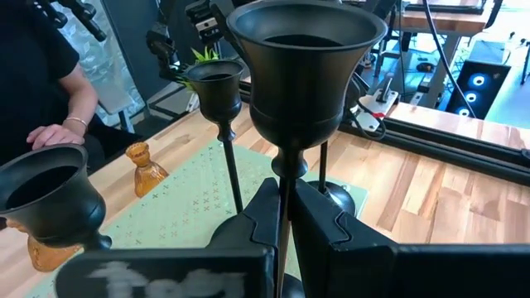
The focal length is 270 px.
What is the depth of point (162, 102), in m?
2.737
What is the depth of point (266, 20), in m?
0.094
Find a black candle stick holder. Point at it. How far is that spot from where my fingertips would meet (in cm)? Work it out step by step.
Where the fingertips would meet: pixel (289, 193), depth ≈ 10.9 cm
Black candle stick holder: pixel (52, 201), depth ≈ 8.1 cm
Ahead = object depth − fingertip depth = 8.1 − 10.9 = -2.8 cm
Right of the fingertips ≈ -7.4 cm
Down from the fingertips ≈ -0.2 cm
Distance = √(ahead² + right² + down²) = √((-2.8)² + (-7.4)² + (-0.2)²) = 7.9 cm
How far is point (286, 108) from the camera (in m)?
0.080
